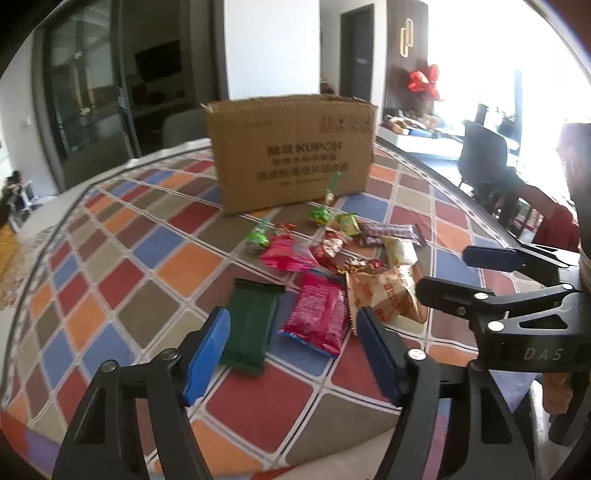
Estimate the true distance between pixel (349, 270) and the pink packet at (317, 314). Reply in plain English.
Around 62 mm, point to point.
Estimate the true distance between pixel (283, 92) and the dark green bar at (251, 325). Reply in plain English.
Around 1517 mm, point to point.
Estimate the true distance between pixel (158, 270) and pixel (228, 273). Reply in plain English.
Around 96 mm, point to point.
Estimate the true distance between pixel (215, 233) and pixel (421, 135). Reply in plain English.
Around 2659 mm, point to point.
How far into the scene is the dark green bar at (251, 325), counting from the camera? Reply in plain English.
I'd estimate 190 mm.
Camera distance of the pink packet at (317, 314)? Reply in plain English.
Depth: 189 mm.
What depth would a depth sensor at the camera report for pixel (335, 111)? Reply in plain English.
That's 245 mm.
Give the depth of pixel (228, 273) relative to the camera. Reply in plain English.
Roughly 245 mm from the viewpoint.
